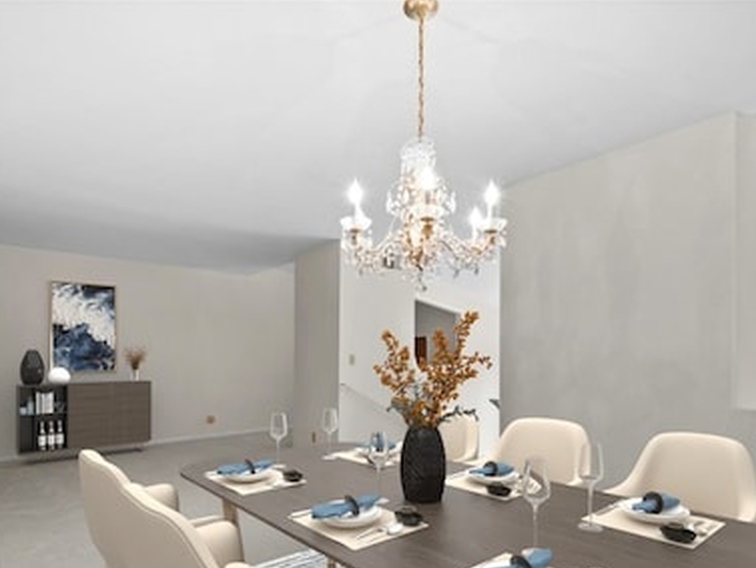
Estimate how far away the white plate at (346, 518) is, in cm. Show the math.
Endpoints: (322, 525), (385, 511)
True size: about 19.0 cm
Size in the image = sqrt((385 - 322)^2 + (525 - 511)^2) = 65 px
Focal length: about 500 px
Depth = focal length * true size / size in the image = 500 * 19.0 / 65 = 146.2 cm
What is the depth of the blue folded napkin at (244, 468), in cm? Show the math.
Endpoints: (216, 468), (272, 465)
True size: about 23.1 cm
Size in the image = sqrt((272 - 216)^2 + (468 - 465)^2) = 56 px
Depth = focal length * true size / size in the image = 500 * 23.1 / 56 = 206.2 cm
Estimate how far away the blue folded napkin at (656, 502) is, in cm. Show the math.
Endpoints: (634, 502), (680, 505)
True size: about 14.2 cm
Size in the image = sqrt((680 - 634)^2 + (505 - 502)^2) = 46 px
Depth = focal length * true size / size in the image = 500 * 14.2 / 46 = 154.3 cm
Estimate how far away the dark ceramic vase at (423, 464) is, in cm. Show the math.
Endpoints: (423, 424), (423, 504)
True size: about 27.4 cm
Size in the image = 504 - 424 = 80 px
Depth = focal length * true size / size in the image = 500 * 27.4 / 80 = 171.2 cm
